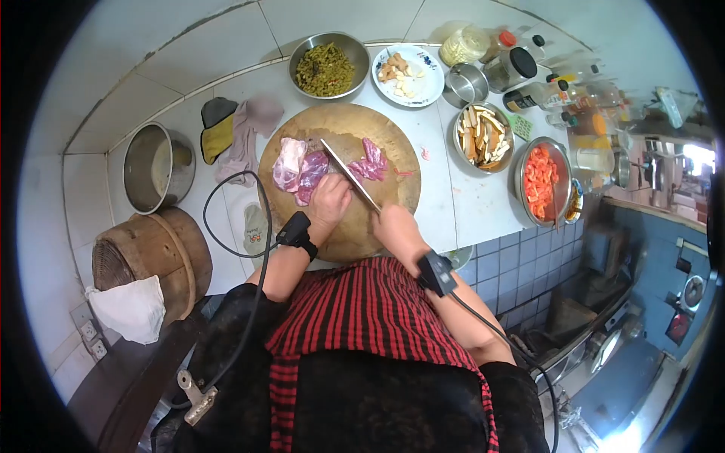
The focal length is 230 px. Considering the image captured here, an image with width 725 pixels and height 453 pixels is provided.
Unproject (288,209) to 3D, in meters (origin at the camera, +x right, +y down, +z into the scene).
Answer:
(-0.186, -0.037, 0.495)

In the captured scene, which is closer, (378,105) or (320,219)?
(320,219)

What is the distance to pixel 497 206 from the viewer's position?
62.1 cm

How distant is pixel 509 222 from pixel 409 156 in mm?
398

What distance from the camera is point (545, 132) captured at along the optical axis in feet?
2.024

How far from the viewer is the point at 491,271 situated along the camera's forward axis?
5.158ft

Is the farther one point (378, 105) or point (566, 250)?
point (566, 250)

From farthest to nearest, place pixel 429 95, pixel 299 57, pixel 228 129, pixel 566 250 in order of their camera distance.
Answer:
1. pixel 566 250
2. pixel 429 95
3. pixel 228 129
4. pixel 299 57

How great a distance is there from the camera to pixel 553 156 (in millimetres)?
574

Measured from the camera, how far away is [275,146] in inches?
18.63

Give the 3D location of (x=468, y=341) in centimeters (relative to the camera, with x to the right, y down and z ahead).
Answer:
(16.0, 19.1, 32.6)

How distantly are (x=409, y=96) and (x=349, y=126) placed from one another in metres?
0.193

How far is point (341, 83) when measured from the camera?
1.595ft

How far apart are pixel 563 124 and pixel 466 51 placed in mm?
493

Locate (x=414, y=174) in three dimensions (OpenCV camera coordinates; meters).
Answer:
(0.100, -0.119, 0.521)

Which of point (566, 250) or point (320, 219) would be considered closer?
point (320, 219)

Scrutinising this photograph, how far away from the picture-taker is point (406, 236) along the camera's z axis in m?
0.391

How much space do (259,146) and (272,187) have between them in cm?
13.3

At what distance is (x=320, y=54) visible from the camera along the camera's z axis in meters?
0.437

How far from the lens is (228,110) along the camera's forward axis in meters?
0.464

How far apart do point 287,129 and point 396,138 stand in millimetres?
249

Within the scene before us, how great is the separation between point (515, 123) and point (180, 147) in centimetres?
95.9

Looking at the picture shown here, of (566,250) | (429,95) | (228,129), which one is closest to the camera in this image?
(228,129)
